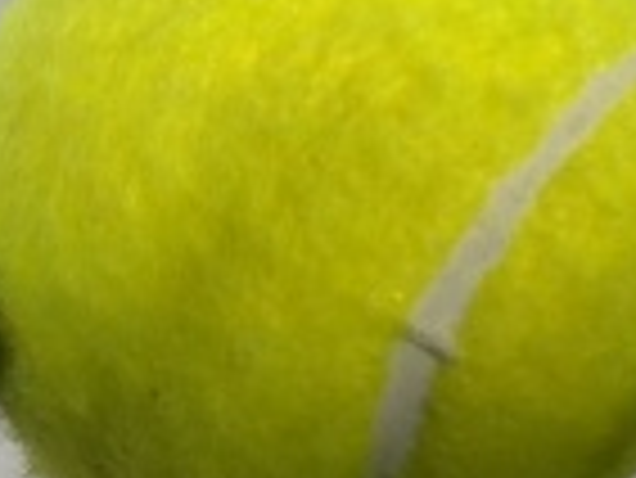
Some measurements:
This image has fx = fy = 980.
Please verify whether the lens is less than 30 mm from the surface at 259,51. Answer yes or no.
No.
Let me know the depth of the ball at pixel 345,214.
70 mm.
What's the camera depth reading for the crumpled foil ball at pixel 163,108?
I'd need a view that shows the crumpled foil ball, and this one doesn't.
